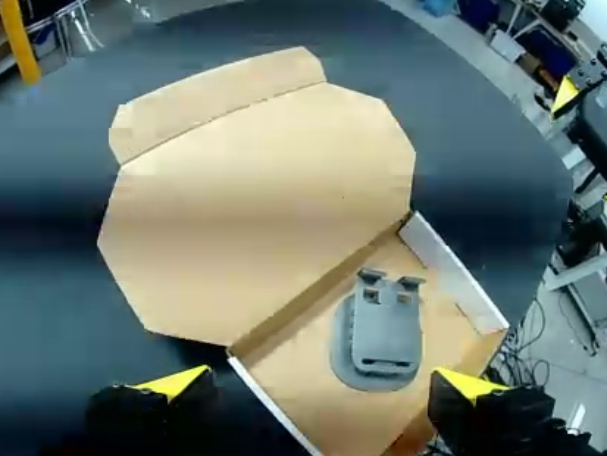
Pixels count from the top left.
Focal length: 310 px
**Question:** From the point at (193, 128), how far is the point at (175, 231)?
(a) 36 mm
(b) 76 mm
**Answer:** (b) 76 mm

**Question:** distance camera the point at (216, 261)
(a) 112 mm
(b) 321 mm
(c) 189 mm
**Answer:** (c) 189 mm

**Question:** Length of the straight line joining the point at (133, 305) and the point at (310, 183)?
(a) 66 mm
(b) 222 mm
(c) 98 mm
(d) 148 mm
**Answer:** (d) 148 mm

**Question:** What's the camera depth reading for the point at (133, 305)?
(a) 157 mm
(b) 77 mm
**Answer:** (a) 157 mm

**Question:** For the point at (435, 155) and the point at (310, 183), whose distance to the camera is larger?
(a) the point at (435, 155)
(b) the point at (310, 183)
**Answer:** (a) the point at (435, 155)

